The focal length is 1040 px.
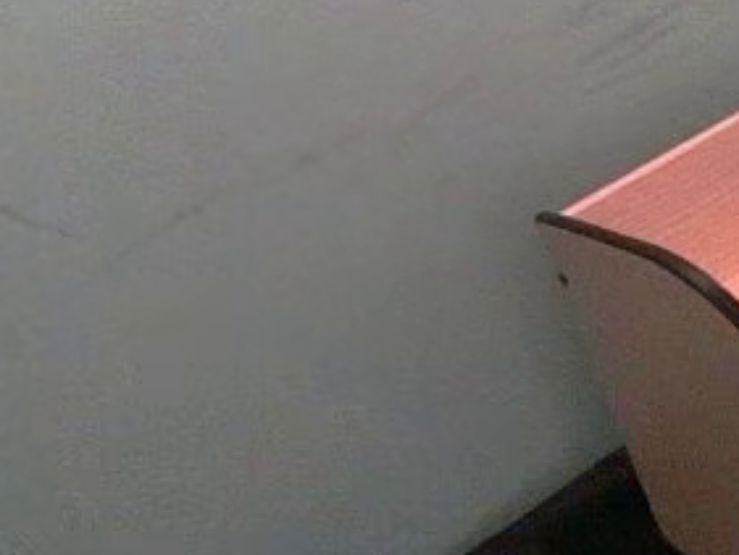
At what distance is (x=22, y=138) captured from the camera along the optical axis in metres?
0.397

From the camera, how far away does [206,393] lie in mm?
449

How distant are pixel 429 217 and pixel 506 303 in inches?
2.29

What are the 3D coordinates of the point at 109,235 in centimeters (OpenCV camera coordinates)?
(-10.4, -1.7, 41.7)

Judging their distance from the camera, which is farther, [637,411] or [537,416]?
[537,416]

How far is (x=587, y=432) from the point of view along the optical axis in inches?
20.38

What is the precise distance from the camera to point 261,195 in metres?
0.433

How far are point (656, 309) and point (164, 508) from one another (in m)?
0.228

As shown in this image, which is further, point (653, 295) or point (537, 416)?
point (537, 416)

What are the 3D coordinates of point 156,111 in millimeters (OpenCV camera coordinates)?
(-85, -66, 410)

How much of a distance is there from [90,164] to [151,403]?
0.104 m

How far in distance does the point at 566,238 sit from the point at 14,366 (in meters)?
0.222

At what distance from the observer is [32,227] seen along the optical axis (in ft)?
1.337

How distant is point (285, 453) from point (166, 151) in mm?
144

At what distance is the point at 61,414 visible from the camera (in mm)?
432

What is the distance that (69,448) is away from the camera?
436 mm

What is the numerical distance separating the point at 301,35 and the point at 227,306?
11.7 centimetres

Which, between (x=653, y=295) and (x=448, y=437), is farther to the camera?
(x=448, y=437)

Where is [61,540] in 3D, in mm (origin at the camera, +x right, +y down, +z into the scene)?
(-126, 106, 446)

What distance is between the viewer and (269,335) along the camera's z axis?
0.451 meters

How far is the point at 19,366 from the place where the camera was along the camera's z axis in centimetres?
42.1
